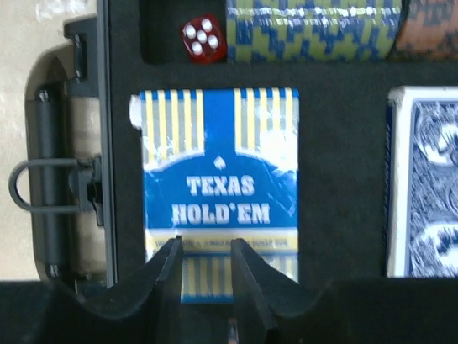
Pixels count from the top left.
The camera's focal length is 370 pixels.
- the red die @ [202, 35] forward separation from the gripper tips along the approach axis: 70 mm
